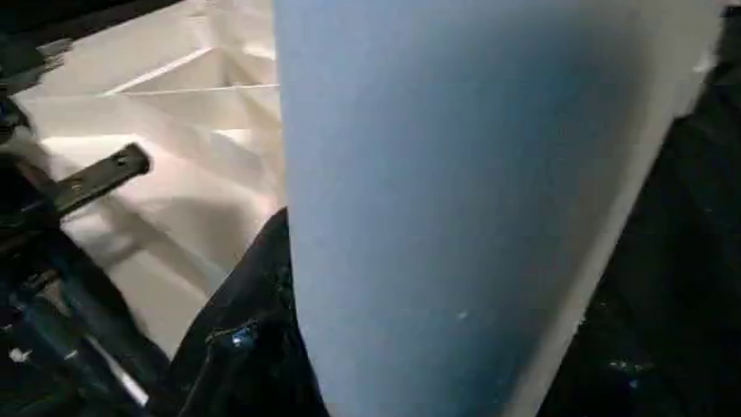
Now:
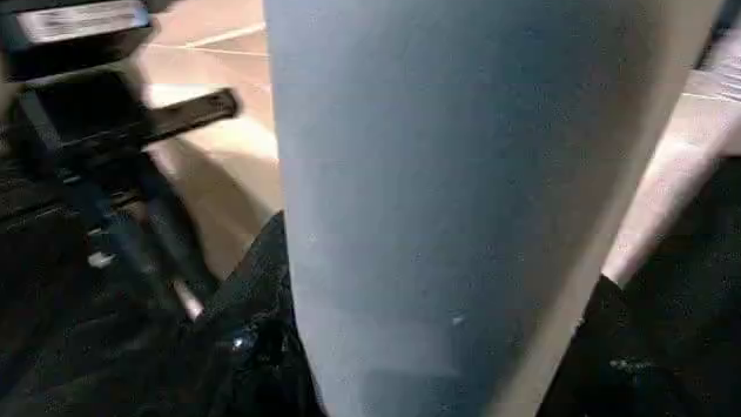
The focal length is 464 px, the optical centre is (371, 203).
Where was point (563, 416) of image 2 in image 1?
on the gripper
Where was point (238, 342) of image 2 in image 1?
on the gripper
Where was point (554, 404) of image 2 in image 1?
on the gripper
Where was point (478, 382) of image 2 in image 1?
on the gripper
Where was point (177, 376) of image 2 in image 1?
on the gripper
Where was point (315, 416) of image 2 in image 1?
on the gripper
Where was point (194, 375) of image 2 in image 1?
on the gripper
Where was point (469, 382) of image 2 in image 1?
on the gripper
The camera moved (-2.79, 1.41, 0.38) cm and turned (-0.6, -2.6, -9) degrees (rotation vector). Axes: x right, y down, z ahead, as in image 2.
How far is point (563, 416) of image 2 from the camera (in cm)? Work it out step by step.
Match in image 1: it moves with the camera, so can't triangulate
Depth ≈ 7.2 cm
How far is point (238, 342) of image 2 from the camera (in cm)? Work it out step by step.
Match in image 1: it moves with the camera, so can't triangulate
Depth ≈ 6.6 cm
